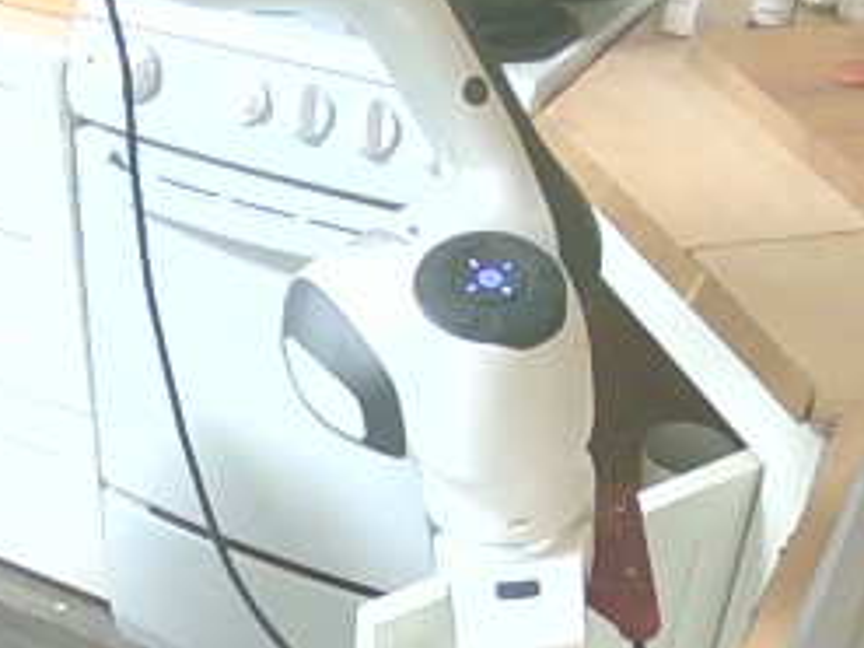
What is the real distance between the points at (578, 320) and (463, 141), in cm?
14.9
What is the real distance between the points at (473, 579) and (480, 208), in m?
0.189
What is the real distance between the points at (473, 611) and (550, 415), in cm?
10.9
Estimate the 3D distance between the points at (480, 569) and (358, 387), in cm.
10.9
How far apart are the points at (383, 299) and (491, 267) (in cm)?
5.8
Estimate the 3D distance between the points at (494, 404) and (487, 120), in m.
0.173
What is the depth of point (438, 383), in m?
0.618
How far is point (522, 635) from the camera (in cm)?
65.8
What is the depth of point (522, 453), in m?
0.629
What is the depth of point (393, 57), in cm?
69.6
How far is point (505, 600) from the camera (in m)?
0.667
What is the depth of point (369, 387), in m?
0.651
